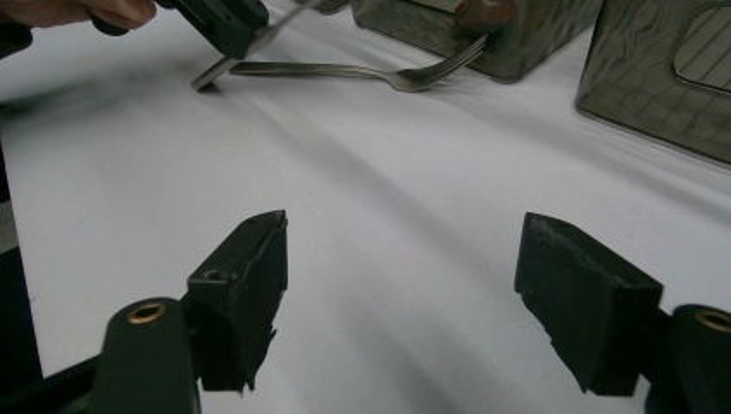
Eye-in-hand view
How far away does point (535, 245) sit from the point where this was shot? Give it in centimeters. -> 9.1 centimeters
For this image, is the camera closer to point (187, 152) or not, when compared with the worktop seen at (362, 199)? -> no
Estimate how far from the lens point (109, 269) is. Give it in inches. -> 7.1 inches
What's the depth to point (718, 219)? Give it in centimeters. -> 13.9 centimeters
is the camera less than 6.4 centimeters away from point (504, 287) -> no
